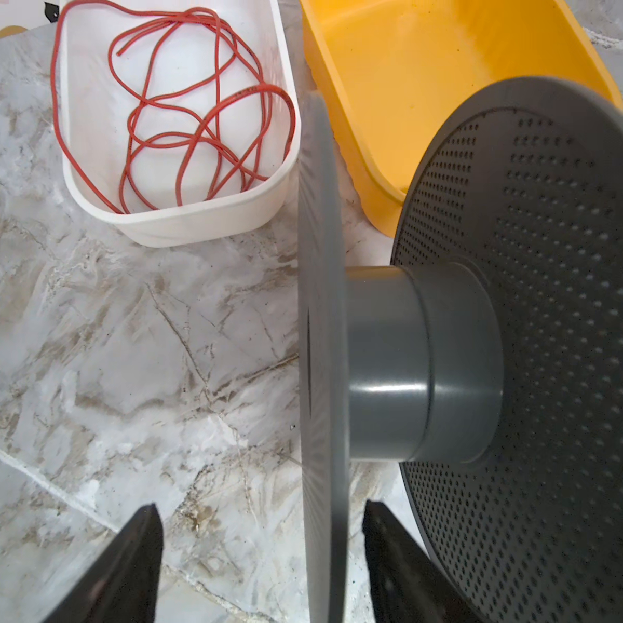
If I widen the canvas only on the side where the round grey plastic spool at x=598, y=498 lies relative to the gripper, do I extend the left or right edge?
right

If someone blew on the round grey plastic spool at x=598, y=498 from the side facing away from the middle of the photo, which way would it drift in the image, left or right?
left

